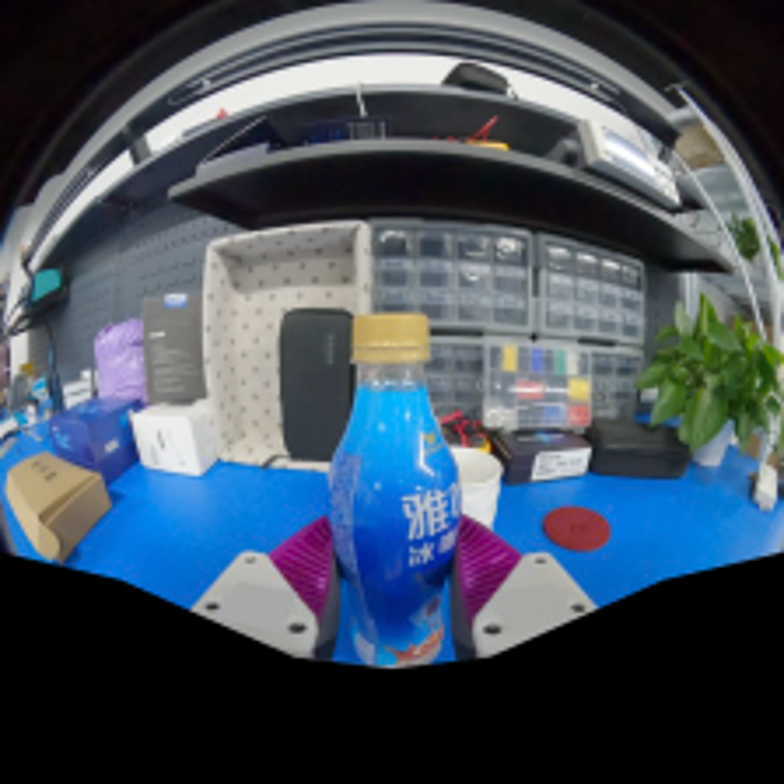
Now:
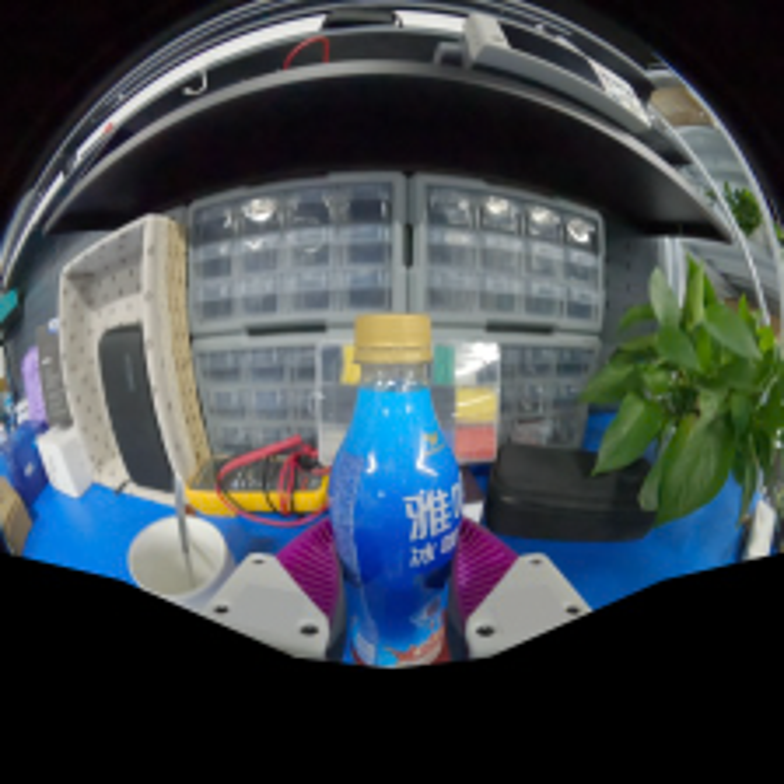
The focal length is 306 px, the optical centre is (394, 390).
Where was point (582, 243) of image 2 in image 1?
[632, 283]
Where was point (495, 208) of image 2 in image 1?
[583, 259]
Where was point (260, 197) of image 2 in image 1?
[433, 230]
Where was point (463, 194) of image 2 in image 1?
[566, 248]
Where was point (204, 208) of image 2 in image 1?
[384, 227]
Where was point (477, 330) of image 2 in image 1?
[573, 343]
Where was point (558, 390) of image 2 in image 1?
[618, 386]
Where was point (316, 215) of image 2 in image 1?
[475, 252]
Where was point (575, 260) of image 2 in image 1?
[628, 296]
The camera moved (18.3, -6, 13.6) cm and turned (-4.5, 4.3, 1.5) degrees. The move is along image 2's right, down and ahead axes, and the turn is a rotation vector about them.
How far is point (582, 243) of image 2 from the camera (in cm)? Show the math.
In image 1: (632, 283)
Lens distortion: too large to triangulate
Depth by eye ≈ 32.4 cm
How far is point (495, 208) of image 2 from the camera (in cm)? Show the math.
In image 1: (583, 259)
Lens distortion: too large to triangulate
Depth by eye ≈ 30.8 cm
